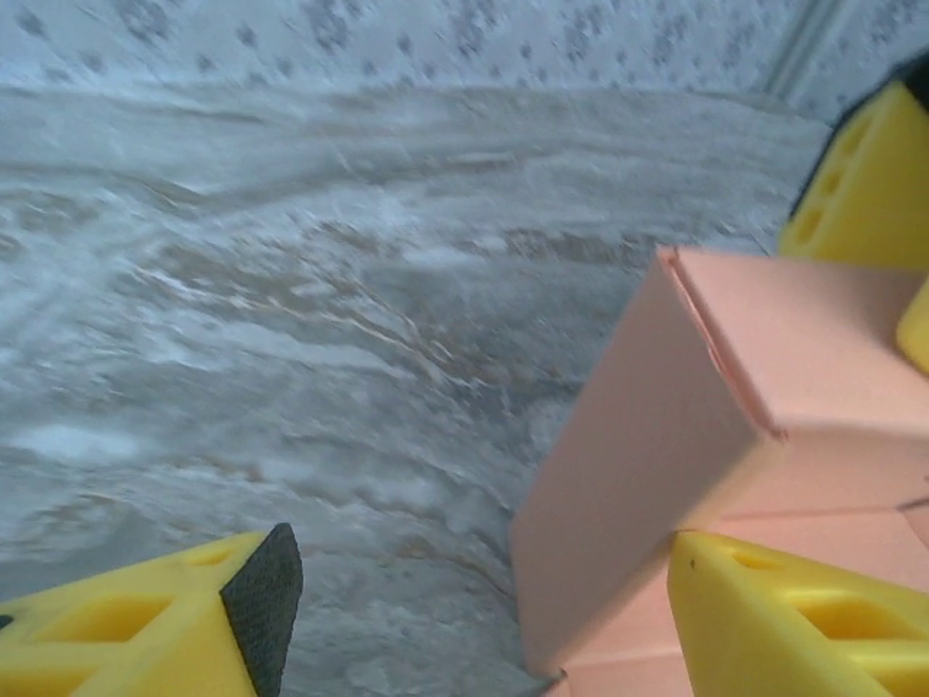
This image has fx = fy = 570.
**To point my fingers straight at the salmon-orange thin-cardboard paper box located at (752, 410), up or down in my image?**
up

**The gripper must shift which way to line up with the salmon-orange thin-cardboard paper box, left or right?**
right

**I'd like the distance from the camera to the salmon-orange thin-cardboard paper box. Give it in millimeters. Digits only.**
78

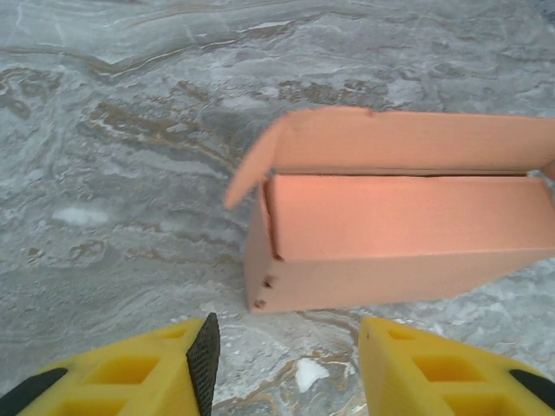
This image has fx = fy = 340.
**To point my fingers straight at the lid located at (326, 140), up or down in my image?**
up

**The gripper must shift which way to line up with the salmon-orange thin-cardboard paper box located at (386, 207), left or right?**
right

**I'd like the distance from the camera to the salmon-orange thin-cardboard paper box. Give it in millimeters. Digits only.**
152

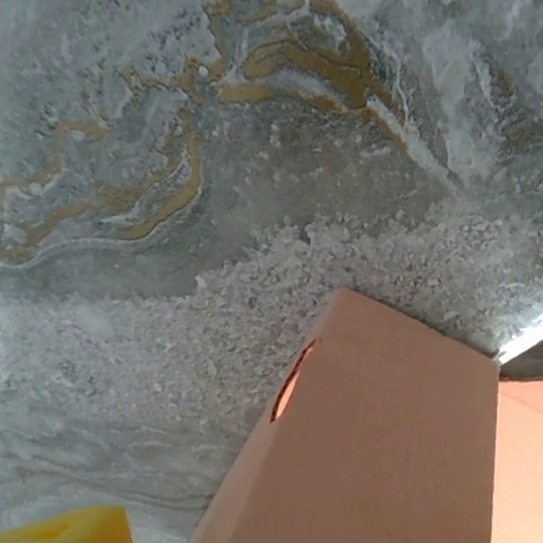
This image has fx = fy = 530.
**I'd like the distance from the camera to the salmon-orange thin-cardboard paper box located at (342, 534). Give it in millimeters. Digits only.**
81

